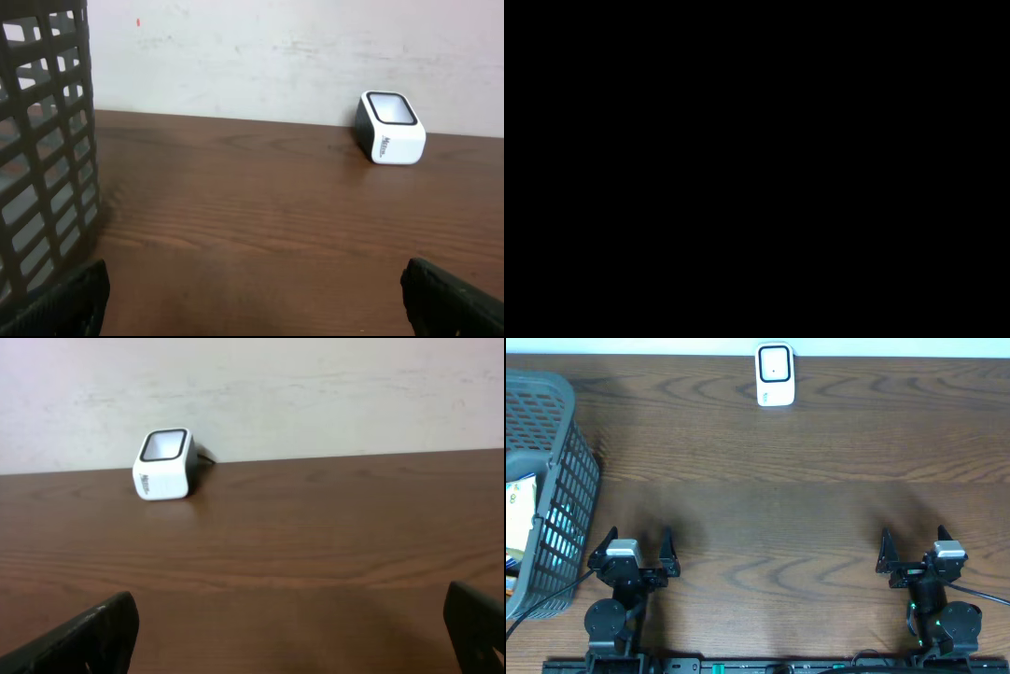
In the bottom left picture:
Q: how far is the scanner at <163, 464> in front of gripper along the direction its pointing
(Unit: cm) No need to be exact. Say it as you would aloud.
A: Thirty-nine centimetres
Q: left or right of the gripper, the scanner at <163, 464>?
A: Left
